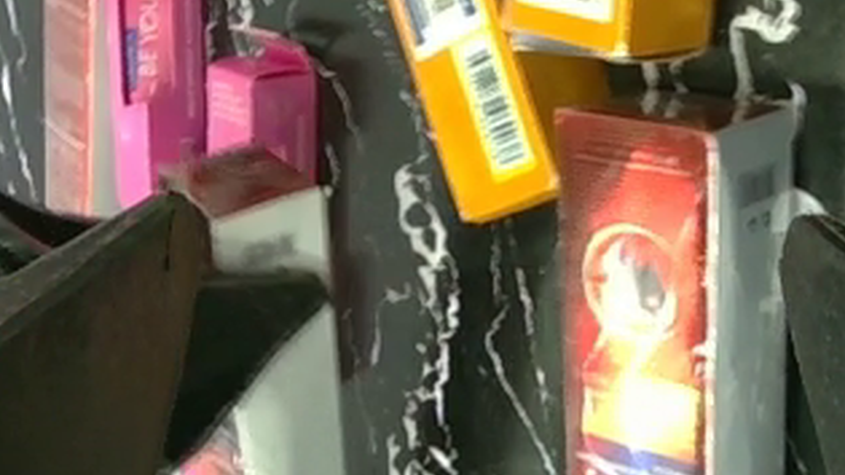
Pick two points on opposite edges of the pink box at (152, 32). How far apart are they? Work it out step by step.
Actual span ~ 4.7 cm
Endpoints: (110, 33), (201, 32)
Apparent span = sqrt((201 - 110)**2 + (33 - 32)**2) = 91 px
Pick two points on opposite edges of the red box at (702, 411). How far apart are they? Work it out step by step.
Actual span ~ 6.4 cm
Endpoints: (567, 411), (781, 411)
Apparent span = 781 - 567 = 214 px
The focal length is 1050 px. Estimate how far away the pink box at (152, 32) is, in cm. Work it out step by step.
Distance from the camera = focal length * actual span / apparent span = 1050 * 4.7 / 91 = 54.2 cm
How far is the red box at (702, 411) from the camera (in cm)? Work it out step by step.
Distance from the camera = focal length * actual span / apparent span = 1050 * 6.4 / 214 = 31.4 cm
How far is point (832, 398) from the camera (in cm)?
12.5
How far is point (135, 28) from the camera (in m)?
0.529
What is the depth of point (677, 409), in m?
0.297
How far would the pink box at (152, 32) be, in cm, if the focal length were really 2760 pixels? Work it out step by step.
Distance from the camera = focal length * actual span / apparent span = 2760 * 4.7 / 91 = 142.5 cm
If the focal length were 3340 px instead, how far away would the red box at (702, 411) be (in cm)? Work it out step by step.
Distance from the camera = focal length * actual span / apparent span = 3340 * 6.4 / 214 = 99.9 cm
